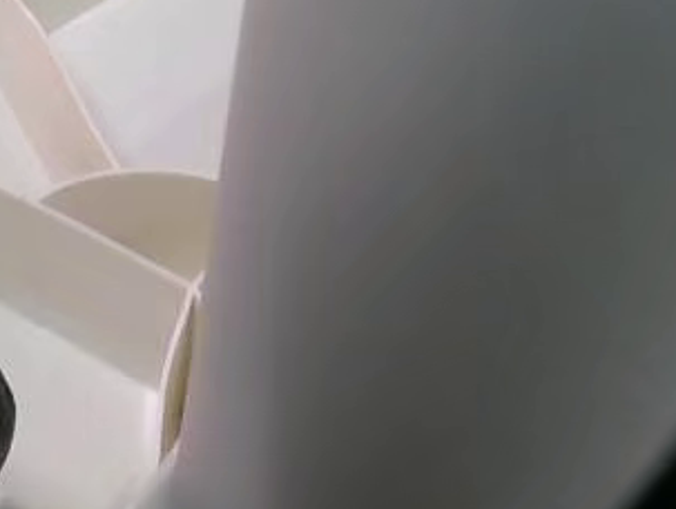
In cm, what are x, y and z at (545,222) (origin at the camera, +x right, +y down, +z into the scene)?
(1.0, -0.2, 4.8)

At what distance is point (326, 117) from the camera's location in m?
0.05

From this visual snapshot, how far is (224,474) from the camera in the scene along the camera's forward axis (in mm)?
66

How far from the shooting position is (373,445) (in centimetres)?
5.7

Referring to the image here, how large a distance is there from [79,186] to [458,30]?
4.23 inches

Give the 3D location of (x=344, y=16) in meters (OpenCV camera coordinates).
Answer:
(0.000, -0.013, 0.049)

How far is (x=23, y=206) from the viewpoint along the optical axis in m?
0.13

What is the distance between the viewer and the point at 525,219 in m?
0.05

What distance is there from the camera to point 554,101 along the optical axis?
44 mm

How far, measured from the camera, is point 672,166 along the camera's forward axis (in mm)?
46

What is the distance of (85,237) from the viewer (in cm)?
12.9

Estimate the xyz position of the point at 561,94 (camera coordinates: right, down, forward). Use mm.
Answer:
(10, -7, 44)

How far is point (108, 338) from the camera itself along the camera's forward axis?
13.2 cm
